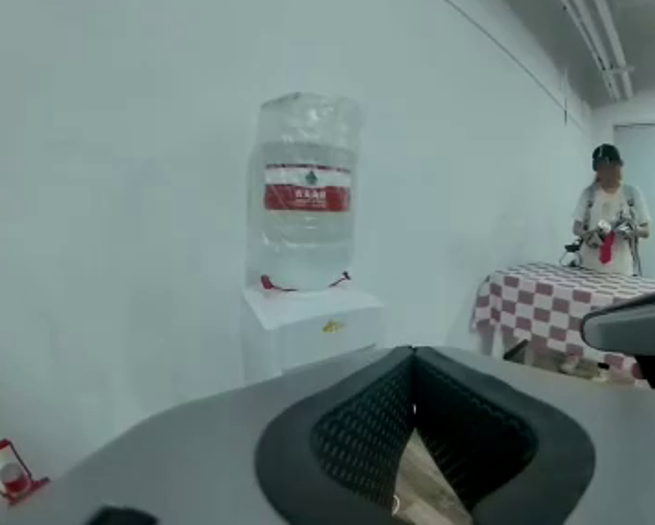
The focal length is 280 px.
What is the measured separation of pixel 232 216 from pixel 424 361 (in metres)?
0.713

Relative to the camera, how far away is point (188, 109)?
0.623 metres

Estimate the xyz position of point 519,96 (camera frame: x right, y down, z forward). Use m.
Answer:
(1.161, -1.032, 1.254)

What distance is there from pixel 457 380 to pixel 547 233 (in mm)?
2328

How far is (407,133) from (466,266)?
0.707 metres

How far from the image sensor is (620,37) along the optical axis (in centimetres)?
124.3

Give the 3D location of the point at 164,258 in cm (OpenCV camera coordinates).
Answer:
(-39.9, 0.1, 67.9)

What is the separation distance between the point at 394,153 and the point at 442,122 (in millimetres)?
319

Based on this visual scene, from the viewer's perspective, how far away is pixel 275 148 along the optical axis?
561 millimetres

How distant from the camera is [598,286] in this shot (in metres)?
0.841

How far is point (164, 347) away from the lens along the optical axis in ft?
2.346

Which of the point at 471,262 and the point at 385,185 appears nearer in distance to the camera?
the point at 385,185

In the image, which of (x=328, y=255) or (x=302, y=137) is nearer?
(x=302, y=137)

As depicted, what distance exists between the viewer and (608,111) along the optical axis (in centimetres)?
195.5

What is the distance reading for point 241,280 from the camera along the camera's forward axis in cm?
77.8

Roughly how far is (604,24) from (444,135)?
1.972 metres

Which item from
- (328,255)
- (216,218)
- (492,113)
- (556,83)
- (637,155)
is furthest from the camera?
(637,155)

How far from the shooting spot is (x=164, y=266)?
2.240ft

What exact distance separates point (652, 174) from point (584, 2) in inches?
89.20

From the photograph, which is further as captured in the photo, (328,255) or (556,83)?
(556,83)

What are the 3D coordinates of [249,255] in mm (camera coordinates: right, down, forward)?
(-210, -17, 771)

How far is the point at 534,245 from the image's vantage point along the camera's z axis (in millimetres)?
1605

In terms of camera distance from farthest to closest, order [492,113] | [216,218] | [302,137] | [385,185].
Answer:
[492,113] → [385,185] → [216,218] → [302,137]
